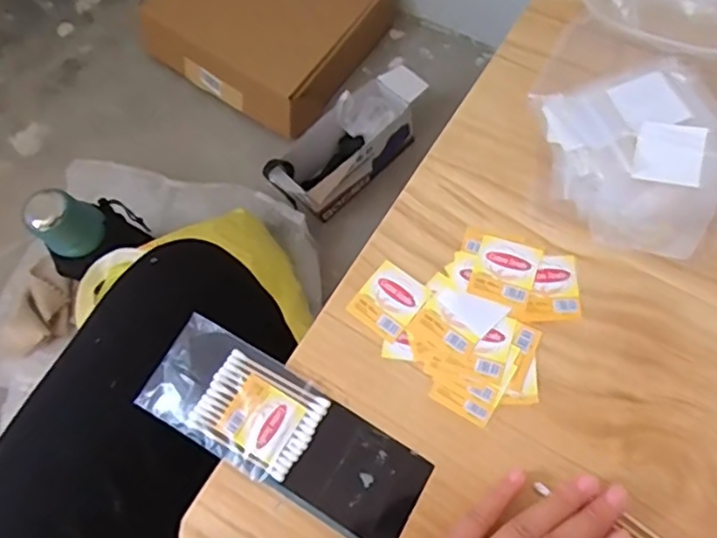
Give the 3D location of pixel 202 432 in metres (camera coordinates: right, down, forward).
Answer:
(-0.095, 0.100, 0.386)

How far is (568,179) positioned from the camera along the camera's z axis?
1.282ft

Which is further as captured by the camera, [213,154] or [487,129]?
[213,154]

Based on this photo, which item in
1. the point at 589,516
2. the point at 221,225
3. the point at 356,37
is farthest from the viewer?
the point at 356,37

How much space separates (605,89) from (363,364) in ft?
0.800

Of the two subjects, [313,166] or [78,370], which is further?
[313,166]

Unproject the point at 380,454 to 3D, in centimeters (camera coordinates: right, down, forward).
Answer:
(1.3, 11.1, 37.1)

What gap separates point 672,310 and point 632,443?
8.6 centimetres

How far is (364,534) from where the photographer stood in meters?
0.355

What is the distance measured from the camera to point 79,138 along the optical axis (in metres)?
1.234

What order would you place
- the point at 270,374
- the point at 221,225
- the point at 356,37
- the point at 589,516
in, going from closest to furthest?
the point at 589,516, the point at 270,374, the point at 221,225, the point at 356,37

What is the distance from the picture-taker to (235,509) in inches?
14.62

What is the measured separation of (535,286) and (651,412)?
0.100 meters

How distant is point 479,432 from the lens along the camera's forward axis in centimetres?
36.4

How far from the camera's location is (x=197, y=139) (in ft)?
3.964

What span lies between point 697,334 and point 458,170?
18.4 cm

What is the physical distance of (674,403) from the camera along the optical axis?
1.150ft

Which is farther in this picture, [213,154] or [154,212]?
[213,154]

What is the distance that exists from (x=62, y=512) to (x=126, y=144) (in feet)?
3.196

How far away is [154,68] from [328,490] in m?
1.064

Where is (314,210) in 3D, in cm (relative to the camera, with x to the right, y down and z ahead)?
(-6.7, -9.2, 96.8)

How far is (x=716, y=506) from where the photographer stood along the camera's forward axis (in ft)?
1.079

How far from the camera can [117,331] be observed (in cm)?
44.1
